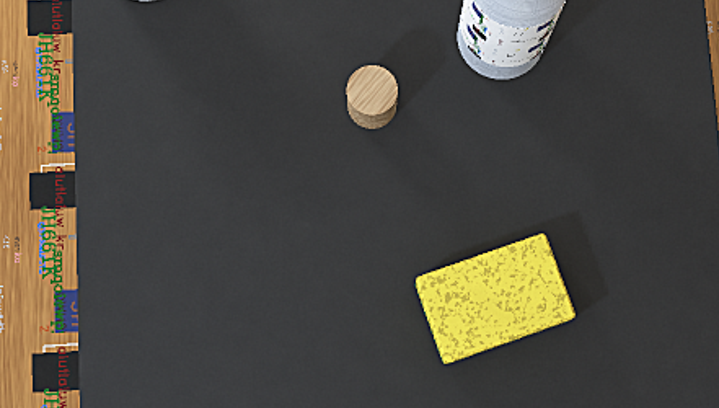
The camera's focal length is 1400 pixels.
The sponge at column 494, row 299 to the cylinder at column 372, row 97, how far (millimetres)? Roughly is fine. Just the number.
193

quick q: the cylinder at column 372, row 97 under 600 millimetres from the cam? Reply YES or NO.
NO

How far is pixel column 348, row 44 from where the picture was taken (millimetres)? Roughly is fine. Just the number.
1210

